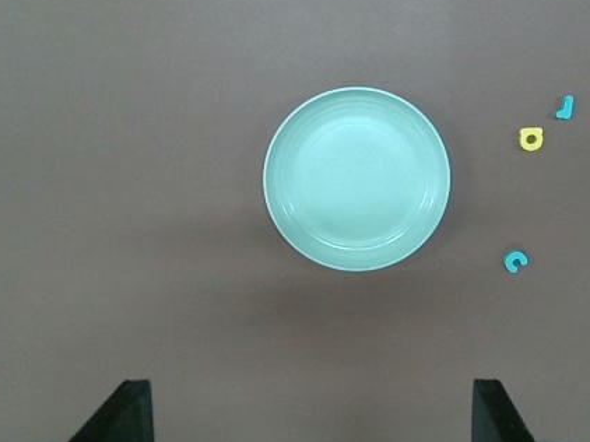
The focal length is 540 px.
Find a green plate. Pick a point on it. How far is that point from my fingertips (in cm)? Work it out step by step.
Where the fingertips would meet: at (314, 391), depth ~ 16.4 cm
Green plate: at (358, 165), depth ~ 59.1 cm
Forward = object depth - fingertip depth = 59.1 - 16.4 = 42.7 cm
Right of the fingertips ~ 2.2 cm
Down from the fingertips ~ -8.5 cm
Total distance = sqrt(forward**2 + right**2 + down**2) = sqrt(42.7**2 + 2.2**2 + (-8.5)**2) = 43.6 cm
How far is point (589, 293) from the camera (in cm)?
62.3
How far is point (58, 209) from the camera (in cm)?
60.0
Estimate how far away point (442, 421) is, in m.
0.649
